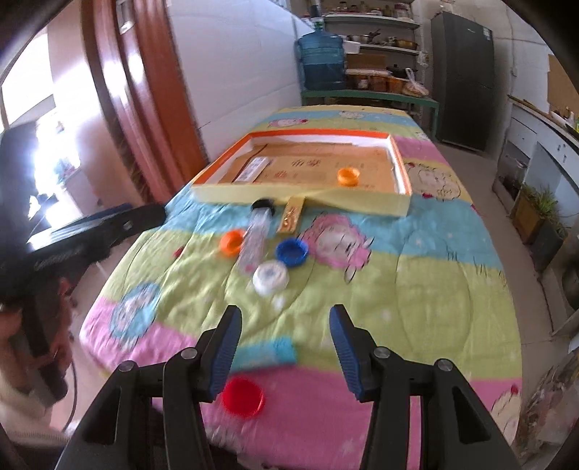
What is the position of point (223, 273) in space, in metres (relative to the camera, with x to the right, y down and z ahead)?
(-0.067, 0.022, 0.224)

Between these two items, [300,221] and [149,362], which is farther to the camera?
[300,221]

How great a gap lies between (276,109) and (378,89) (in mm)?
711

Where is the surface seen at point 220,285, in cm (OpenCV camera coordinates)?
(-6.7, 3.3, 21.4)

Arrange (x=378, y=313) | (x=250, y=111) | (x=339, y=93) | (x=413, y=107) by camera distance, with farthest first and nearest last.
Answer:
(x=413, y=107), (x=339, y=93), (x=250, y=111), (x=378, y=313)

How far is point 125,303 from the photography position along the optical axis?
209mm

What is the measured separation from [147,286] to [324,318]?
0.202m

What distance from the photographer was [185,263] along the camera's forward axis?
0.777 feet

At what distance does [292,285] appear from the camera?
0.201 meters

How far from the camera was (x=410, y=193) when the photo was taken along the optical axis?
21.8 centimetres

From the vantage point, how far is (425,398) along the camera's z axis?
55 mm

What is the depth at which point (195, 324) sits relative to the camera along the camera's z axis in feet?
0.612

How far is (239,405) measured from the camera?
13.0 centimetres

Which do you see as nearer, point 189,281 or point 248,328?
point 248,328

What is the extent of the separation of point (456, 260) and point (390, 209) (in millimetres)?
99

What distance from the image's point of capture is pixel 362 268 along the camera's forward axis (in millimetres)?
203

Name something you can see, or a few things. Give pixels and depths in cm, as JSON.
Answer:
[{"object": "gold bar", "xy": [291, 218], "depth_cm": 24.1}, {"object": "patterned cloth", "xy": [434, 289], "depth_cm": 17.3}, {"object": "blue cap", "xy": [291, 252], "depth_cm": 22.5}, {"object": "black cap", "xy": [263, 205], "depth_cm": 26.9}, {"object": "red cap", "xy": [243, 397], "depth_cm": 13.5}, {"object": "orange cap", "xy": [231, 243], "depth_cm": 24.6}]

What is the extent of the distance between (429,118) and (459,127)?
43.4 centimetres
